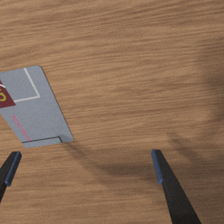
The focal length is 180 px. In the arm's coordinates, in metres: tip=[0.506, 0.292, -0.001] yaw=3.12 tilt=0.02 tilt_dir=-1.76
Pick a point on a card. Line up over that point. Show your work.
Card: pixel (27, 105)
Where the gripper would land: (88, 120)
Gap right in the image ≈ -0.052 m
Gap up in the image ≈ 0.019 m
Image right, in the arm's axes = (cos(yaw), sin(yaw)) = (cos(3.12), sin(3.12)) = (-1.000, 0.022)
Image up, in the arm's axes = (-sin(yaw), cos(yaw)) = (-0.022, -1.000)
Move = gap right × image right + gap up × image up = -0.052 × (-1.000, 0.022) + 0.019 × (-0.022, -1.000) = (0.052, -0.020) m
Target = tip + move = (0.506, 0.292) + (0.052, -0.020) = (0.558, 0.272) m
Length of the move = √(0.052² + (-0.020)²) = 0.056 m
Already lined up (within 0.02 m)? 0.056 ≥ 0.02, so no
